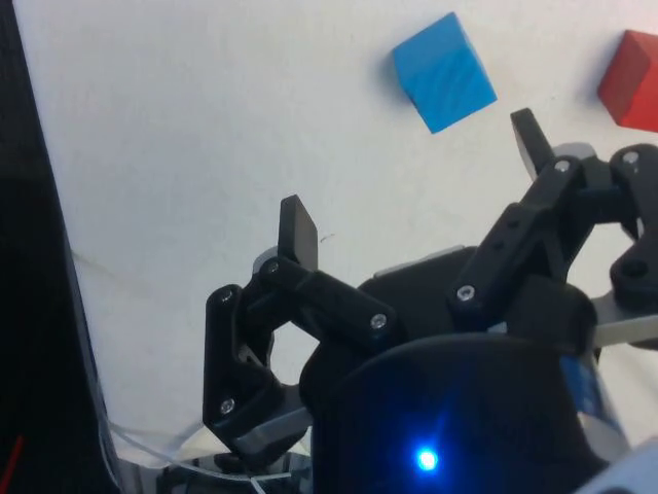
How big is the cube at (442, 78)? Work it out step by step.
Physical size ~ 6.7 cm
Edges: (418, 33), (463, 117)
Apparent size = sqrt((463 - 418)**2 + (117 - 33)**2) = 95 px
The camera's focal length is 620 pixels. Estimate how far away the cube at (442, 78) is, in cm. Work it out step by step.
Distance = focal length * physical size / apparent size = 620 * 6.7 / 95 = 43.7 cm
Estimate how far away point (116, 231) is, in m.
0.566
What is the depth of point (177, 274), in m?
0.602
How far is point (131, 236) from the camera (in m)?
0.570
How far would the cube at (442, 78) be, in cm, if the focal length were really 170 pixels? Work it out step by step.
Distance = focal length * physical size / apparent size = 170 * 6.7 / 95 = 12.0 cm
